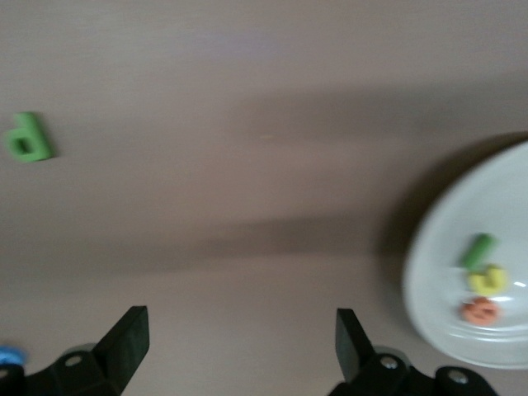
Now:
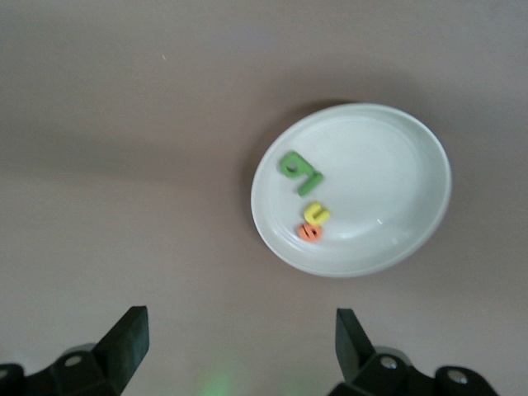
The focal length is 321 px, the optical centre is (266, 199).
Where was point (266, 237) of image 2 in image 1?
[430, 331]
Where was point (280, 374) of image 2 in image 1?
out of view
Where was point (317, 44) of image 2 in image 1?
[471, 67]
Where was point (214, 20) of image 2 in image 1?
[329, 71]
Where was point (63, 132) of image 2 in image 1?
[152, 247]
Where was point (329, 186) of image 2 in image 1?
[506, 247]
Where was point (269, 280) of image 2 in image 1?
hidden
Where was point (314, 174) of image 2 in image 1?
[484, 236]
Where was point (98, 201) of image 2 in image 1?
[199, 320]
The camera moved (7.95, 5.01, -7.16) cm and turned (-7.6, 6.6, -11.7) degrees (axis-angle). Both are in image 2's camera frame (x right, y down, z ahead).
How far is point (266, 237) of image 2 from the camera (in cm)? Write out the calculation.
Match in image 1: (430, 331)
Lens distortion: small
Corrected for the turn = (430, 331) rotated by (7.6, -6.6, 11.7) degrees = (357, 303)
Parallax in x = 357 − 266 = 91 px
Pixels from centre = 357 − 266 = 91 px
Depth = (focal length × move right − pixels from centre × move ahead) ÷ parallax = (321 × 7.95 − 91 × (-7.16)) ÷ 91 = (2551.95 − (-651.56)) ÷ 91 = 3203.51 ÷ 91 = 35.2 cm
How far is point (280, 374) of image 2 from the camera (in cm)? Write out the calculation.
Match in image 1: out of view, so can't triangulate
Depth by eye ≈ 51.8 cm
